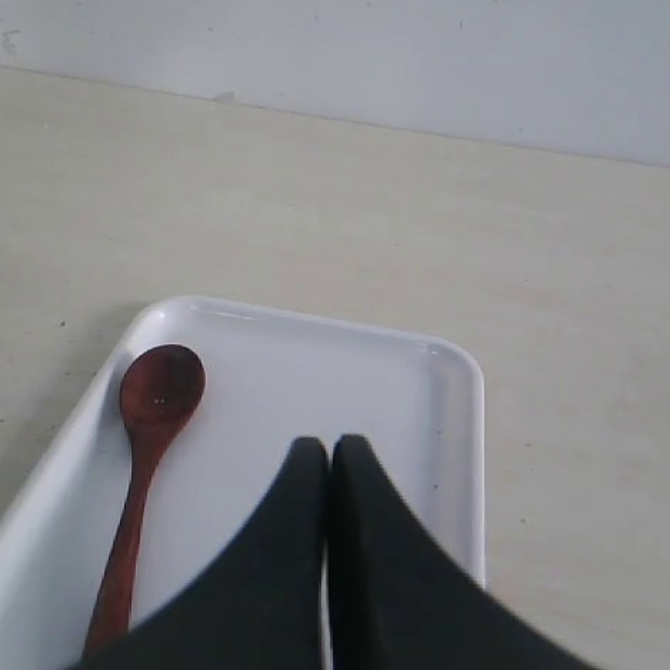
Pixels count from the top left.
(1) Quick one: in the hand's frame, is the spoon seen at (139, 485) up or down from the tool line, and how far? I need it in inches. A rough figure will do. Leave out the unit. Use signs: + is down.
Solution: 5
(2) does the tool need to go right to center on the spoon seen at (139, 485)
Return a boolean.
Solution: false
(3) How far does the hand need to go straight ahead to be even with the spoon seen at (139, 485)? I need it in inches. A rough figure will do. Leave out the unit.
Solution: 7
